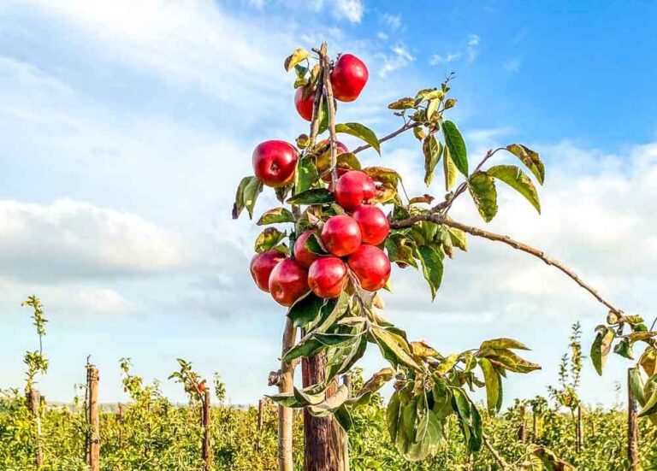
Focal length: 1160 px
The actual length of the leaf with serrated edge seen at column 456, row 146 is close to 9 centimetres.
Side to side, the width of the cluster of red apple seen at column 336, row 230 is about 20 centimetres.
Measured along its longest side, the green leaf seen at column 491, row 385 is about 9 centimetres.
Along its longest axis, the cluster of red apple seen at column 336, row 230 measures 35 centimetres.
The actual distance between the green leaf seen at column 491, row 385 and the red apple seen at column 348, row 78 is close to 54 centimetres.
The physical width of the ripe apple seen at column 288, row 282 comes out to 7 centimetres.
